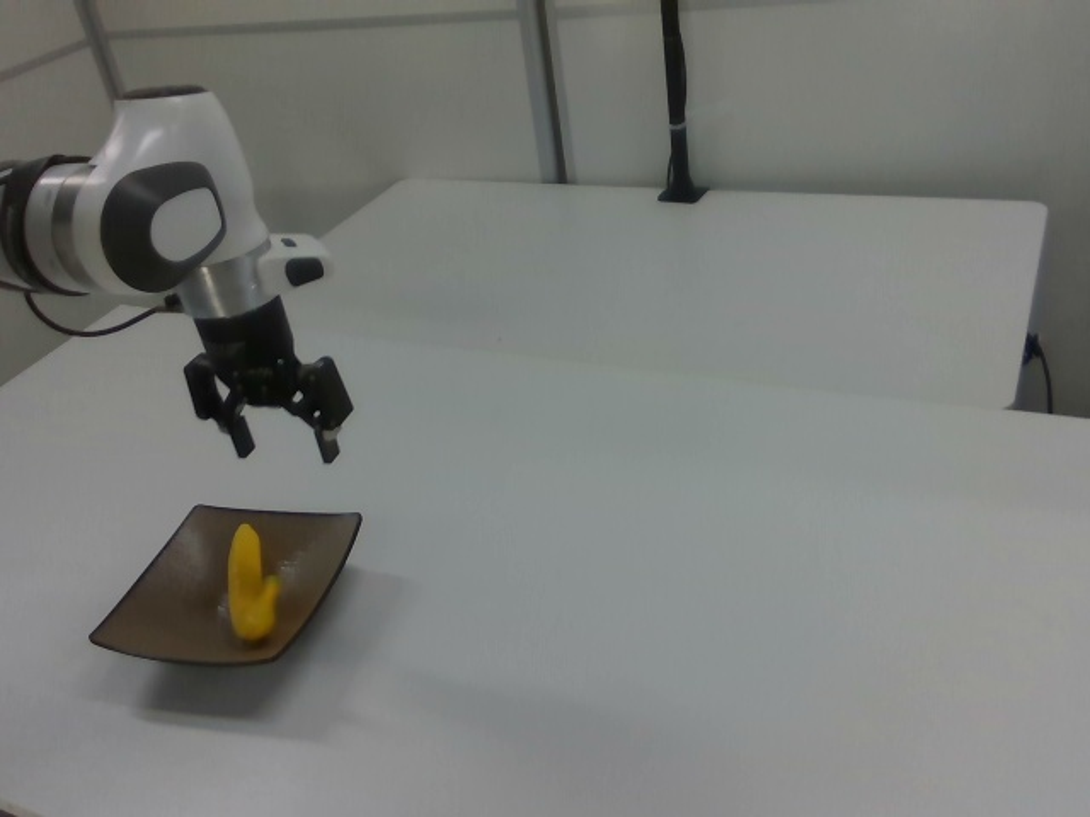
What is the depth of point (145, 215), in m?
0.722
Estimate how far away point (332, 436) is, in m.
0.942
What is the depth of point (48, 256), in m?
0.739
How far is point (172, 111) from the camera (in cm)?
76.3
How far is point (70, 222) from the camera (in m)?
0.722
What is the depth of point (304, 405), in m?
0.922
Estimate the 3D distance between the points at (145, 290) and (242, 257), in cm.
10.2
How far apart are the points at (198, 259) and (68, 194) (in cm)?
9.7
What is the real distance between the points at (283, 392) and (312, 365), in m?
0.039
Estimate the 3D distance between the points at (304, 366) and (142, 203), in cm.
22.5
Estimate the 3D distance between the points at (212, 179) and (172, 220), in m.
0.064
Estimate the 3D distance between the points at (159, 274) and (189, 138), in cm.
11.0
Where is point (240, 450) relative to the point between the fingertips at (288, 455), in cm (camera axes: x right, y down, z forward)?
-4.5, -0.5, 0.1
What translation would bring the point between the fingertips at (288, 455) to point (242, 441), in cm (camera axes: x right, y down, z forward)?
-4.4, -1.3, 0.4
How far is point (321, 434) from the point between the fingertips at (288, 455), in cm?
5.9
